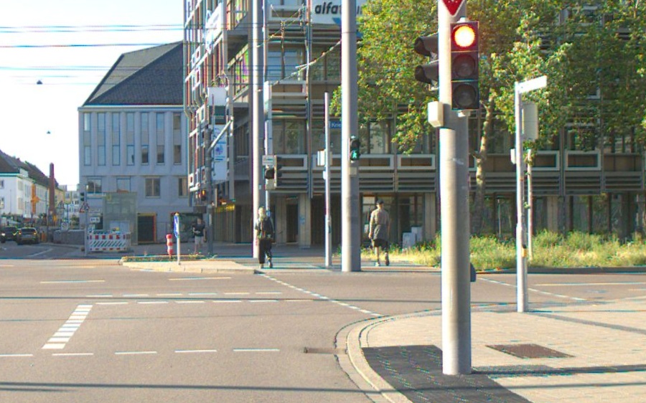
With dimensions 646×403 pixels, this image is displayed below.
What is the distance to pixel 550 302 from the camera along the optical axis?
21.0m

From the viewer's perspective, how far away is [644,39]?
59.8 meters

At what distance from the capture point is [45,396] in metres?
9.68

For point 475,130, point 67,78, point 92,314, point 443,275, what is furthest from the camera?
point 475,130

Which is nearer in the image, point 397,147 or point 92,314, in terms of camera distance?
point 92,314

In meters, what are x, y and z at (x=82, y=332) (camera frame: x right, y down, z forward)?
(-3.17, 1.66, 15.10)

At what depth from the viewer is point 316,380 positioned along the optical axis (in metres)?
10.9

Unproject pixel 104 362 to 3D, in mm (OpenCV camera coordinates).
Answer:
(-2305, 1623, 12089)

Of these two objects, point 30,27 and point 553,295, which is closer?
point 553,295

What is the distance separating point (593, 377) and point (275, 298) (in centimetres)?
1125

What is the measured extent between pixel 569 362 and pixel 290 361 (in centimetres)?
287

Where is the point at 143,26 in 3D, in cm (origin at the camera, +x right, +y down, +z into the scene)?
(-529, -492, 3386)

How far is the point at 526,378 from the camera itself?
10.9m

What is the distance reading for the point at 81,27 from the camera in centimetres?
3353

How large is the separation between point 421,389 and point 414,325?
5.82m

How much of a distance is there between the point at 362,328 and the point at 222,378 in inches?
196

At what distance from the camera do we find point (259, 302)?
20.5 meters

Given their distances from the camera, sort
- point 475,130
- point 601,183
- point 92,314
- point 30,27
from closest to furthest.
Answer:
point 92,314, point 30,27, point 601,183, point 475,130

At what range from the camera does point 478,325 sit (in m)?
15.9

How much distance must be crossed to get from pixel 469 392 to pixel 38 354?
4986mm

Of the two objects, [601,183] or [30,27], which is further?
[601,183]

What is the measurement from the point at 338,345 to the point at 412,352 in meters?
0.94

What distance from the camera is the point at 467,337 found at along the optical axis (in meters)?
14.7
